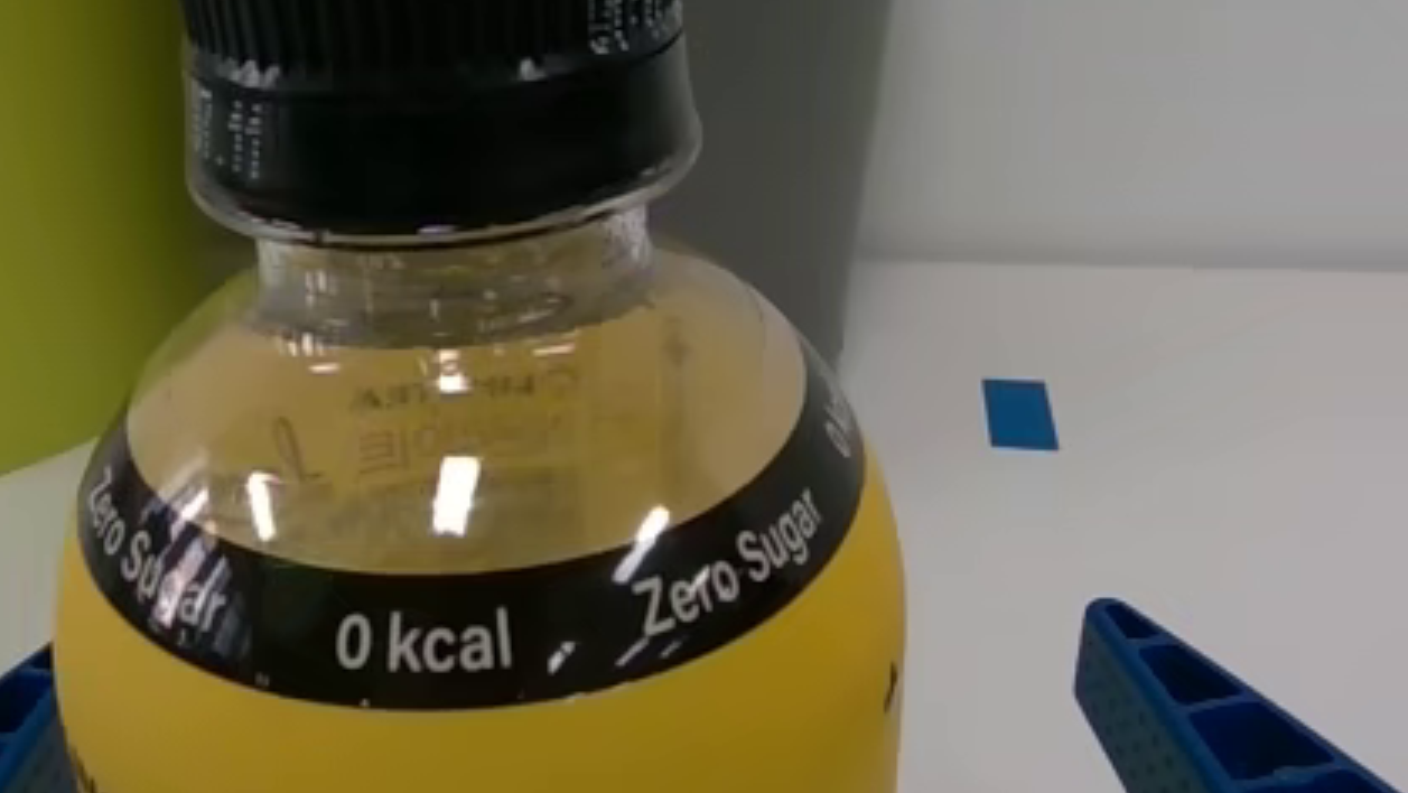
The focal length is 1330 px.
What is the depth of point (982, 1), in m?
0.448
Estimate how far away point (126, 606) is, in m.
0.079
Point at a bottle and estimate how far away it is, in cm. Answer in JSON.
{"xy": [482, 714], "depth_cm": 7.1}
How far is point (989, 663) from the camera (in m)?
0.298
